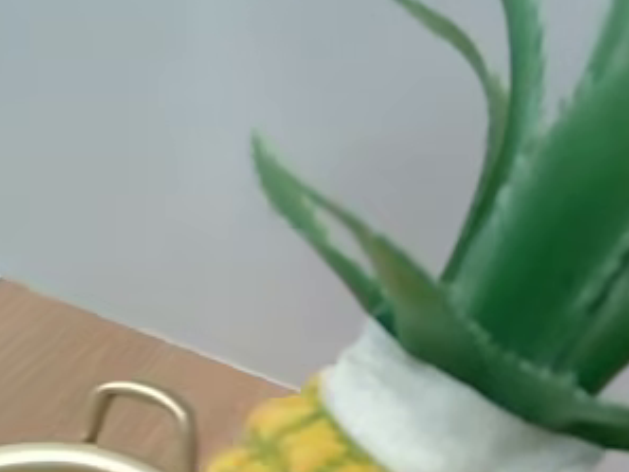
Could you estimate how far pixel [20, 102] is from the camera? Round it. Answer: ~18 inches
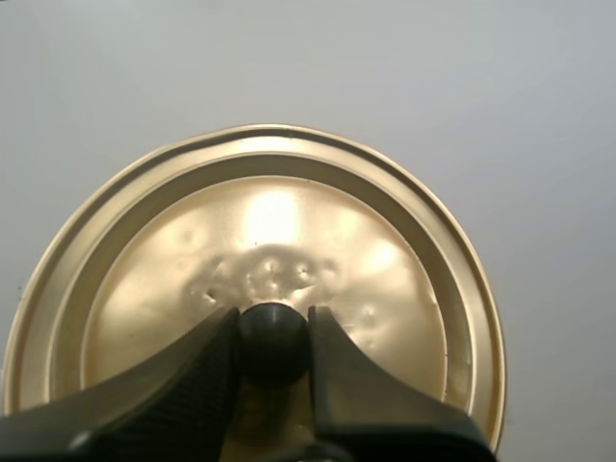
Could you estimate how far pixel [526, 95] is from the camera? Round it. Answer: ~10 inches
